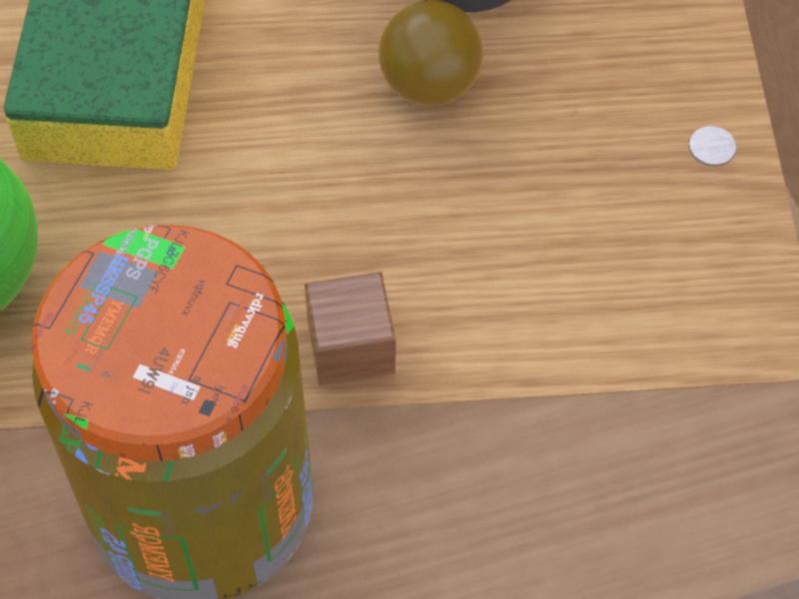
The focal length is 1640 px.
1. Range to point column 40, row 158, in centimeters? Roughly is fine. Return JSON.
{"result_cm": 66}
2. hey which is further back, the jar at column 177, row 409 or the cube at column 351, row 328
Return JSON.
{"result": "cube"}
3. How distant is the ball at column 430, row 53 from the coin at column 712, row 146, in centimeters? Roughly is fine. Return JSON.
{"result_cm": 12}
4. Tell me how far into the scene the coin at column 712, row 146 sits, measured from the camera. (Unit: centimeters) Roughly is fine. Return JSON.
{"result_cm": 67}
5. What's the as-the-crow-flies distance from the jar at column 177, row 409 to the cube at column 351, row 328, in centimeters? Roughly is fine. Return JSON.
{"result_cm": 14}
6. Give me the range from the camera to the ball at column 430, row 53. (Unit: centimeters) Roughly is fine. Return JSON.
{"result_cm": 65}
